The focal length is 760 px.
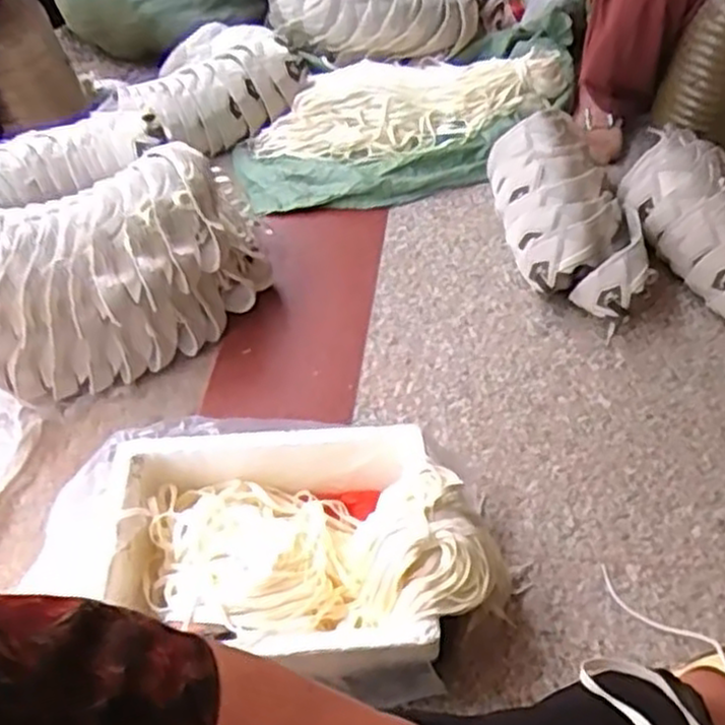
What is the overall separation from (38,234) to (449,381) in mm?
589

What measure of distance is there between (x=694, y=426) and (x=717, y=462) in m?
0.063

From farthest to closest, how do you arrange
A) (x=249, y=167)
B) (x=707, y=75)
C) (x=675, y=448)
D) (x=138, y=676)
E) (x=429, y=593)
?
(x=249, y=167) → (x=707, y=75) → (x=675, y=448) → (x=429, y=593) → (x=138, y=676)

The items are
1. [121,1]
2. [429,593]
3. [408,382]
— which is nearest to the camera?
[429,593]

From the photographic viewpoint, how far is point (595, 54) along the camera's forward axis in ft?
4.349

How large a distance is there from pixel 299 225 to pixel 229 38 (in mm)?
445

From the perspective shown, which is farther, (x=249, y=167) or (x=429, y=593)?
(x=249, y=167)

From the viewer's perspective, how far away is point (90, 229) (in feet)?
3.488

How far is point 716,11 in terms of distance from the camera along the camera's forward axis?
1169mm

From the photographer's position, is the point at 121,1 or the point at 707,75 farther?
the point at 121,1

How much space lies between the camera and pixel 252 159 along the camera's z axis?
59.32 inches

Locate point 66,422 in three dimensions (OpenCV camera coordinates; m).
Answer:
(-0.423, 0.088, 1.140)

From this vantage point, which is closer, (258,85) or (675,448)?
(675,448)

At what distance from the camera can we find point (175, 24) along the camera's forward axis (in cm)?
179.6

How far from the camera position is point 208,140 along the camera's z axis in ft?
5.087

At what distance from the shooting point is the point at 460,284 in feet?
4.047

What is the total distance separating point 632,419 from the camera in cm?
103.6

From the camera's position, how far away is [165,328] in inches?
46.29

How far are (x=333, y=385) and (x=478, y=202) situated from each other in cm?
45.9

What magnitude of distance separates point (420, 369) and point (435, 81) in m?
0.670

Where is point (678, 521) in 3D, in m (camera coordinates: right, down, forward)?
(0.407, 0.205, 0.934)

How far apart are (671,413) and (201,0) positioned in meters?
1.392

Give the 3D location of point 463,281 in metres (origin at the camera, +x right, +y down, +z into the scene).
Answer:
(0.167, -0.132, 1.239)
